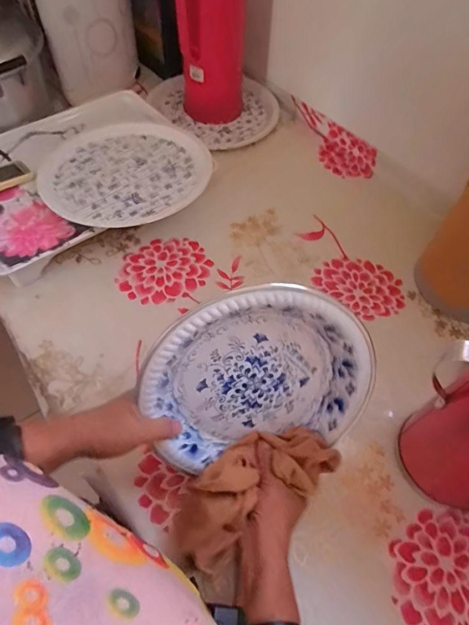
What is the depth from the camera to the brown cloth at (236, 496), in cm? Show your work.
Edges: (176, 545), (320, 435)
True size parallel to the image plane ≈ 19.0 cm
Size in the image = sqrt((320 - 176)^2 + (545 - 435)^2) = 181 px
Focal length ≈ 420 px
Distance = focal length * true size / size in the image = 420 * 19.0 / 181 = 44.1 cm
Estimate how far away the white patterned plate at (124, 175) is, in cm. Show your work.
Edges: (37, 187), (213, 163)
True size parallel to the image plane ≈ 31.7 cm
Size in the image = sqrt((213 - 37)^2 + (187 - 163)^2) = 178 px
Distance = focal length * true size / size in the image = 420 * 31.7 / 178 = 74.8 cm
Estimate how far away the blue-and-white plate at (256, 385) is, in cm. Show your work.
Edges: (137, 381), (374, 381)
True size parallel to the image plane ≈ 24.5 cm
Size in the image = 374 - 137 = 237 px
Distance = focal length * true size / size in the image = 420 * 24.5 / 237 = 43.4 cm
